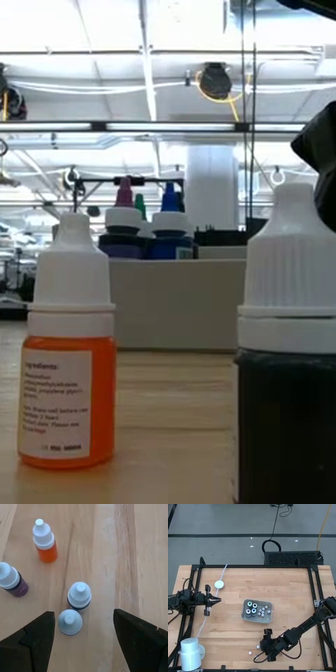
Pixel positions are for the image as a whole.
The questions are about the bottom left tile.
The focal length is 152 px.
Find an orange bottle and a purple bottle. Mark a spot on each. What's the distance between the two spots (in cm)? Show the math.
Orange bottle: pixel (44, 544), depth ≈ 12.8 cm
Purple bottle: pixel (10, 580), depth ≈ 11.4 cm
Difference across the image ≈ 3.9 cm
Depth difference = 12.8 - 11.4 = 1.4 cm
Straight-line distance = √(difference across the image² + depth difference²) = √(3.9² + 1.4²) = 4.1 cm
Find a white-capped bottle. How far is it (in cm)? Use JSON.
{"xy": [69, 621], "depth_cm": 10.5}
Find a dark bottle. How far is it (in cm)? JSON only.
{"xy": [79, 596], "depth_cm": 10.4}
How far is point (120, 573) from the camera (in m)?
0.153
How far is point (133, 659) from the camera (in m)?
0.079
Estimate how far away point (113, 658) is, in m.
0.128
